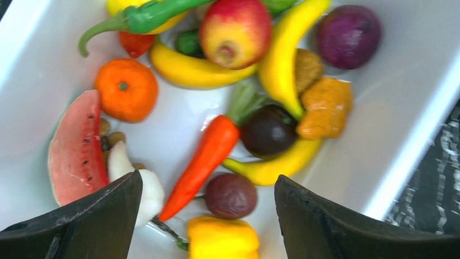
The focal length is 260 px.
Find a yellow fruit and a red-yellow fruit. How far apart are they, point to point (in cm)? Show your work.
Yellow fruit: pixel (190, 72), depth: about 30.3 cm
Red-yellow fruit: pixel (235, 30), depth: about 24.0 cm
Difference across the image: about 5.0 cm
Depth difference = 30.3 - 24.0 = 6.3 cm
Total distance = sqrt(difference across the image^2 + depth difference^2) = sqrt(5.0^2 + 6.3^2) = 8.0 cm
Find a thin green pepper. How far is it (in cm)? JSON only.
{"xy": [137, 19], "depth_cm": 21.8}
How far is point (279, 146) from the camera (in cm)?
28.7
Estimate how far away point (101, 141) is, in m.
0.314
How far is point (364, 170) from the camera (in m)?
0.227
